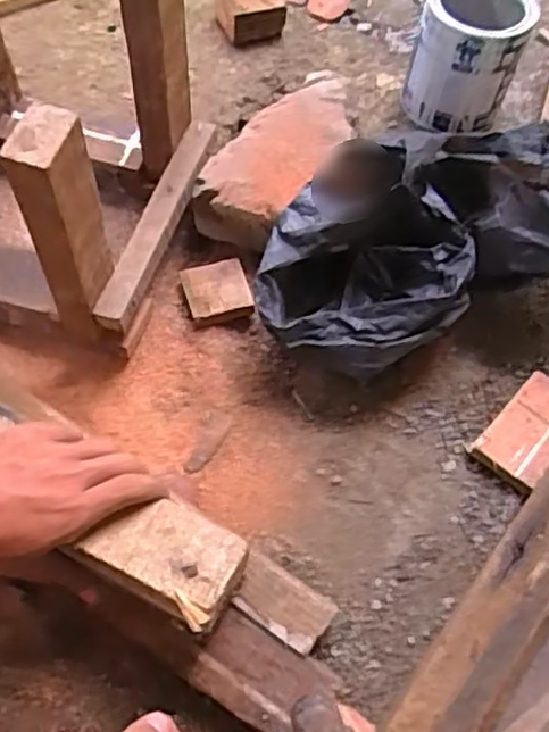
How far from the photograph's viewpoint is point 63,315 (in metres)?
0.646

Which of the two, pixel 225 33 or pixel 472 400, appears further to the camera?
pixel 225 33

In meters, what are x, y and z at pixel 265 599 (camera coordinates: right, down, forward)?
(-0.007, 0.164, 0.539)

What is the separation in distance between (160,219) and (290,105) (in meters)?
0.198

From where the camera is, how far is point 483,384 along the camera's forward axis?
0.698 m

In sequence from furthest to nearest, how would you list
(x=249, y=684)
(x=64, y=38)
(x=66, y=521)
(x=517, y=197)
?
(x=64, y=38) > (x=517, y=197) > (x=249, y=684) > (x=66, y=521)

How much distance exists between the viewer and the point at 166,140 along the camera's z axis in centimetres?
70.0

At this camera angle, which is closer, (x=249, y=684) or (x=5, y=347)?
(x=249, y=684)

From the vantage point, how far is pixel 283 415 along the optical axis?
0.680m

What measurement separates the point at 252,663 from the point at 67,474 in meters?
0.190

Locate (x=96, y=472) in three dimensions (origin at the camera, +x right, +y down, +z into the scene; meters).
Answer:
(-0.113, 0.067, 0.480)

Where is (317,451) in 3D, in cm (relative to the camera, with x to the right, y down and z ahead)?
(3.7, 7.4, 66.4)

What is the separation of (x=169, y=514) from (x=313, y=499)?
182 mm

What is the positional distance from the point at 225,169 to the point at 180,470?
284mm

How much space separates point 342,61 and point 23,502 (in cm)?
66.5

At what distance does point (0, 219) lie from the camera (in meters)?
0.760

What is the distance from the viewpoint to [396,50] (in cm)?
90.8

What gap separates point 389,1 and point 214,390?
0.577 meters

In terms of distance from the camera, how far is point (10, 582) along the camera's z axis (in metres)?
0.597

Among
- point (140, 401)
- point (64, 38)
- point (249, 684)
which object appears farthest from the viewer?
point (64, 38)

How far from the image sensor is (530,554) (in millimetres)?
572

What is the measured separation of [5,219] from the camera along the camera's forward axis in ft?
2.497
